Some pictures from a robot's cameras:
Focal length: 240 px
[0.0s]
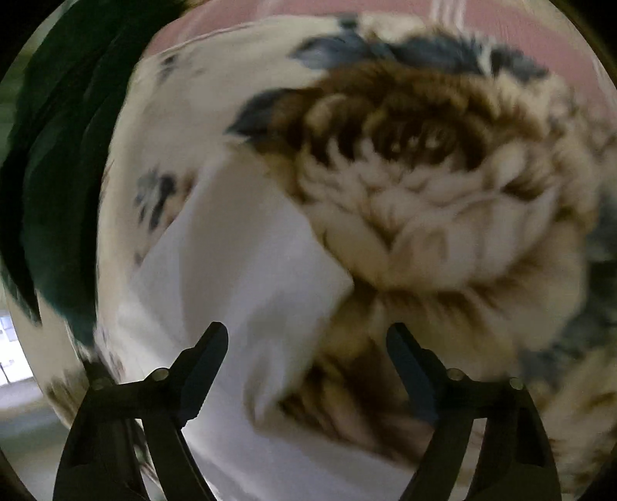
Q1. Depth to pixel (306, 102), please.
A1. 142mm

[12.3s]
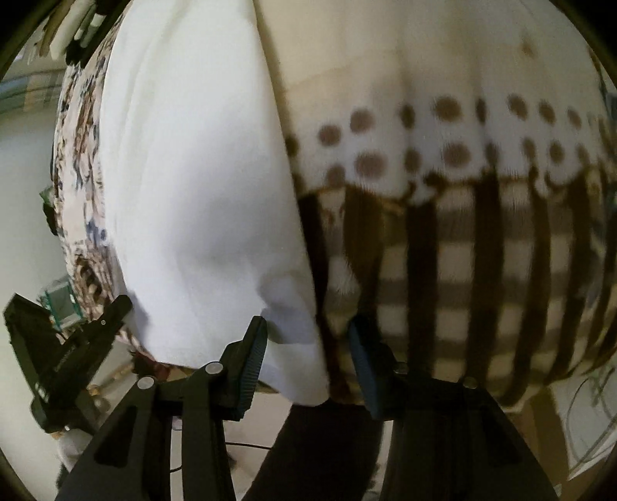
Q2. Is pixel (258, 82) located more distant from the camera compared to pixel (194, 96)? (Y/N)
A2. N

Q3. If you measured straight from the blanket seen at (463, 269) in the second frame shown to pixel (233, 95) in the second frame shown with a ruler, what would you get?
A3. 154mm

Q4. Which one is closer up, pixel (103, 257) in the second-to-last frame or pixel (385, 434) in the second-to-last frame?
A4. pixel (385, 434) in the second-to-last frame

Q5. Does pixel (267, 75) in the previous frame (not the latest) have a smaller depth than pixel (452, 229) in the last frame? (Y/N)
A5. N

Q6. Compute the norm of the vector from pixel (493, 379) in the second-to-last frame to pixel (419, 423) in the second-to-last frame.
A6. 56mm

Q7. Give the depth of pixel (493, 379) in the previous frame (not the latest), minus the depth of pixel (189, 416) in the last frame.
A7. 40mm

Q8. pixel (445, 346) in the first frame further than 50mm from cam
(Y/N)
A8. Y

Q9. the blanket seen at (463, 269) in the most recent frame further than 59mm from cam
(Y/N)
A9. Y

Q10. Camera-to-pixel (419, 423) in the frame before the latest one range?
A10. 115mm

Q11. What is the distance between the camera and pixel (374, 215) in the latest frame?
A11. 107mm

